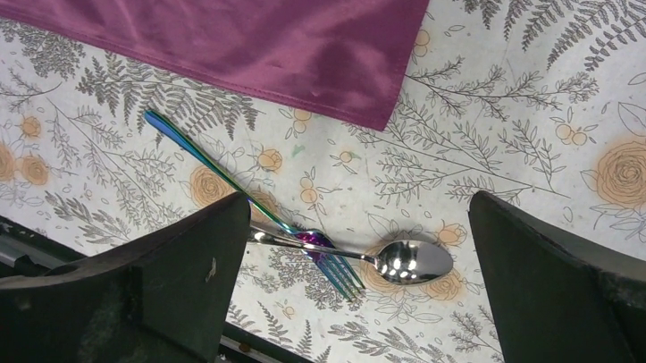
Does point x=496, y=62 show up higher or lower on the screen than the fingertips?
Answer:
higher
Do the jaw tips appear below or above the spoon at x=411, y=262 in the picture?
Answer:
above
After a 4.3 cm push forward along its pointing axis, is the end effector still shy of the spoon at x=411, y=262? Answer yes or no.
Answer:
no
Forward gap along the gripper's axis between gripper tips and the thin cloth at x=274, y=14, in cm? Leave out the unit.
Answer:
15.5
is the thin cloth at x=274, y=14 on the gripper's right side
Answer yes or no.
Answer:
no
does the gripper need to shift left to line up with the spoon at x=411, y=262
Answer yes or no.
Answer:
no
